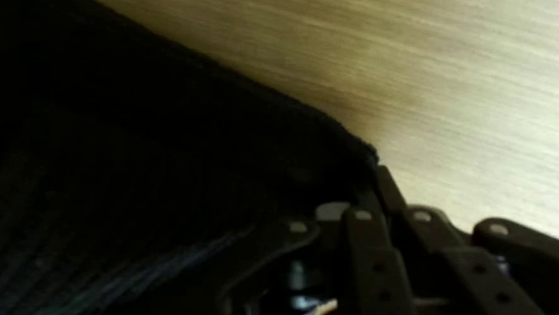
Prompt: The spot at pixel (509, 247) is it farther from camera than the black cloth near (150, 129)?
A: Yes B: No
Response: B: No

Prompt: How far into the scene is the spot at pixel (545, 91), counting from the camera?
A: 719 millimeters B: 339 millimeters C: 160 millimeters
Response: C: 160 millimeters

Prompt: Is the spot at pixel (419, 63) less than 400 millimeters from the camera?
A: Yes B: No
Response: A: Yes

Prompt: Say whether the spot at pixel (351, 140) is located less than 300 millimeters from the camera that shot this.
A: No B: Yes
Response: B: Yes

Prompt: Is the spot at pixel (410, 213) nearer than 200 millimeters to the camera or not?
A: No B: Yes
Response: B: Yes

